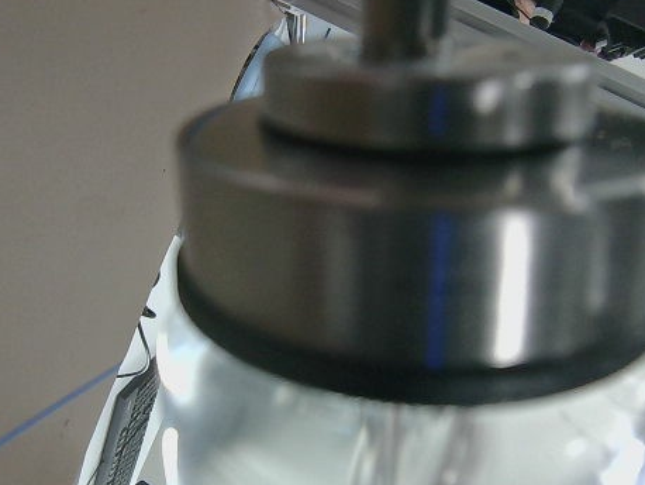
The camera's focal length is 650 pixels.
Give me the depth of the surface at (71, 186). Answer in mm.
397 millimeters
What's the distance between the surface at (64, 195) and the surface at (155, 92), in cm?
9.9 centimeters
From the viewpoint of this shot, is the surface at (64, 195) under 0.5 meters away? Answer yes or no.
yes
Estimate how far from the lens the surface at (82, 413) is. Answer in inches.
23.9 inches
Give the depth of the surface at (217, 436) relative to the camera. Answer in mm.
285 millimeters
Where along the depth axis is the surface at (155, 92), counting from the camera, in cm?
44.3 centimeters
